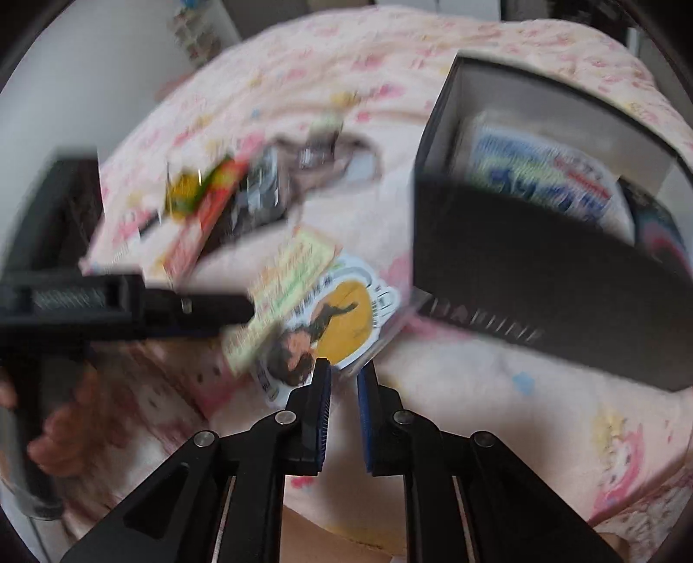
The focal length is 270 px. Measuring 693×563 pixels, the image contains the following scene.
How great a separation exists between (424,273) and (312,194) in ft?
0.497

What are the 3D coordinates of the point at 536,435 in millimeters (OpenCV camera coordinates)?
(114, 81, 111)

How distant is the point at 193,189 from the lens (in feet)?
0.788

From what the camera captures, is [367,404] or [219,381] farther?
[219,381]

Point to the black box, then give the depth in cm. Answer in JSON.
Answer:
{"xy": [541, 303], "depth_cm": 8.7}

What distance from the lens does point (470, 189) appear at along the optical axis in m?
0.067

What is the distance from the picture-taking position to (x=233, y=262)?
0.210 m

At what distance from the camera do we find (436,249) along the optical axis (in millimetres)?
98

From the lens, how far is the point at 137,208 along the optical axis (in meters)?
0.314

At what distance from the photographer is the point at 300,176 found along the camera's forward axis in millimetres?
238

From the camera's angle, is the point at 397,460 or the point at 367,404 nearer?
the point at 397,460

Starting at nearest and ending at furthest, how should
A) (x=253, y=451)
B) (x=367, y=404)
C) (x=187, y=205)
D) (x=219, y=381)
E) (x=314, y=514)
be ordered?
(x=253, y=451), (x=367, y=404), (x=314, y=514), (x=219, y=381), (x=187, y=205)

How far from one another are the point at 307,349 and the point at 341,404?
37 mm

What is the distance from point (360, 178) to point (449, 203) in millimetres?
172

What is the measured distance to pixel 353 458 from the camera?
0.424 ft

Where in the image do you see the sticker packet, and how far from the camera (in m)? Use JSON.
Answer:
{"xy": [328, 320], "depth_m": 0.145}

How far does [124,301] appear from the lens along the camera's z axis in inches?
2.89

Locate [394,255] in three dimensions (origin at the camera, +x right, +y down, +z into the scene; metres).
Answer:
(0.035, -0.028, 0.182)

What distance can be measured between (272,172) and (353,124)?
0.138 meters
